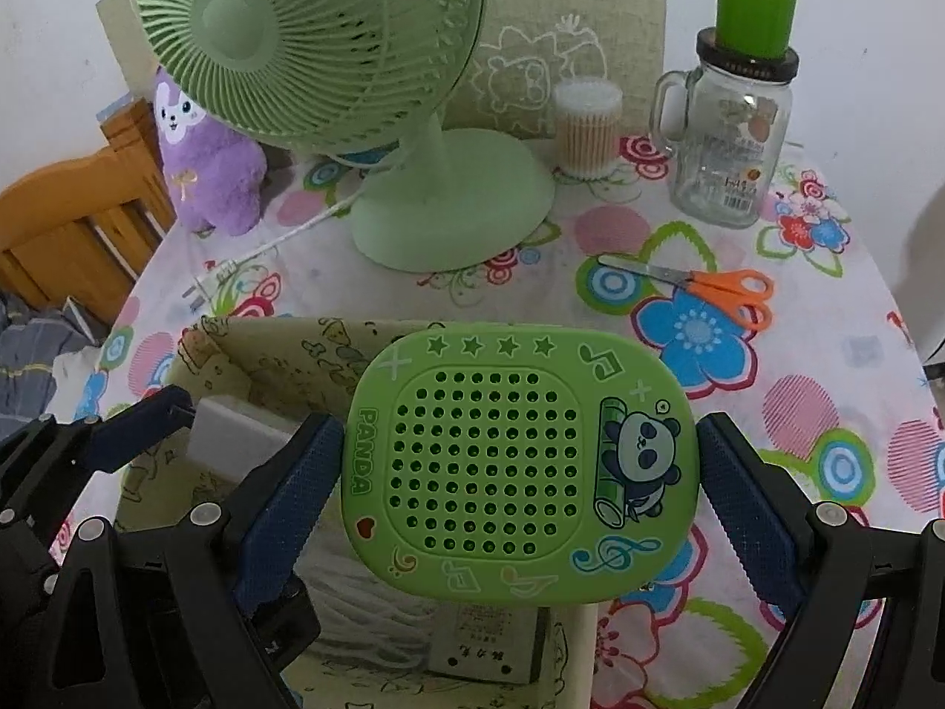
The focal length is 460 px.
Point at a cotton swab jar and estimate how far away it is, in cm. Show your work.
Position in the image: (586, 130)
Endpoints: (554, 128), (619, 128)
Apparent size = 619 - 554 = 65 px
Physical size ≈ 5.3 cm
Distance = focal length × physical size / apparent size = 460 × 5.3 / 65 = 37.5 cm
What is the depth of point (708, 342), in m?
0.271
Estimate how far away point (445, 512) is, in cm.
10.1
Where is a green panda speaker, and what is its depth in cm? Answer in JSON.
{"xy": [516, 460], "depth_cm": 10.7}
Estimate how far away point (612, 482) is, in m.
0.103
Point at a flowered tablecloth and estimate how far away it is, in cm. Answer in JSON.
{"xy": [820, 378], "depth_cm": 24.2}
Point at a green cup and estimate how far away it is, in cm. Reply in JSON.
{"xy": [756, 17], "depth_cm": 21.3}
